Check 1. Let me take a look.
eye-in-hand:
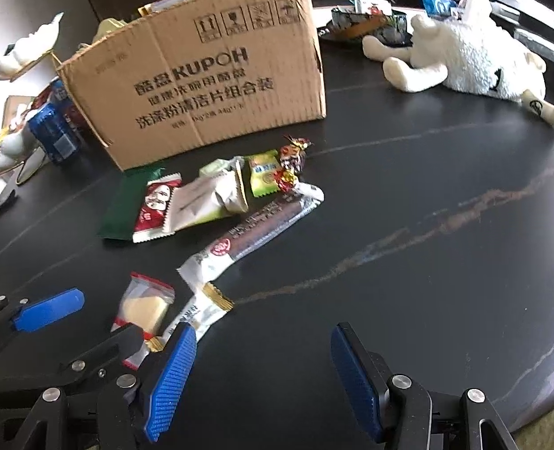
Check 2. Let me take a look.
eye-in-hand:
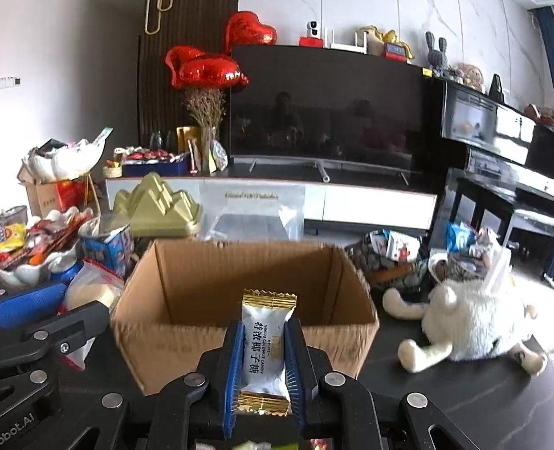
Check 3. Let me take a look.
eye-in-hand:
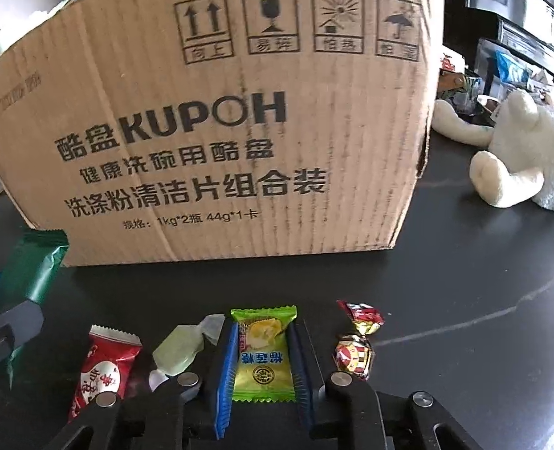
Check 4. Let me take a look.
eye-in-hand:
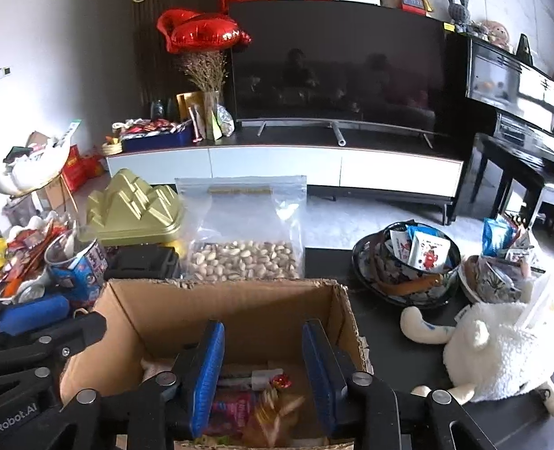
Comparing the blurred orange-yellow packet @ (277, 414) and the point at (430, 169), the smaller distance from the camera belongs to the blurred orange-yellow packet @ (277, 414).
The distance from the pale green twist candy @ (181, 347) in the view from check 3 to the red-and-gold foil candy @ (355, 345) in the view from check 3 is 7.9 centimetres.
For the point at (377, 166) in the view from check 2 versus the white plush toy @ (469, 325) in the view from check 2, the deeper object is the point at (377, 166) in the view from check 2.
